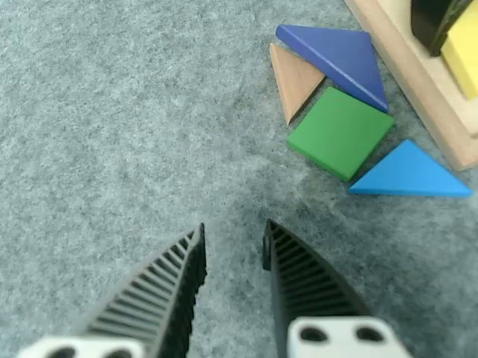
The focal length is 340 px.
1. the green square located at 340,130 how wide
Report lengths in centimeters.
3.2 cm or so.
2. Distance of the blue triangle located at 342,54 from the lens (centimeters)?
Estimated at 15.8 cm.
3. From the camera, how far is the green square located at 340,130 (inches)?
5.8 in or so.
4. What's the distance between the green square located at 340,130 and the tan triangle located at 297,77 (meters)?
About 0.035 m.
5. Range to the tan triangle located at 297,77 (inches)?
Around 6.4 in.
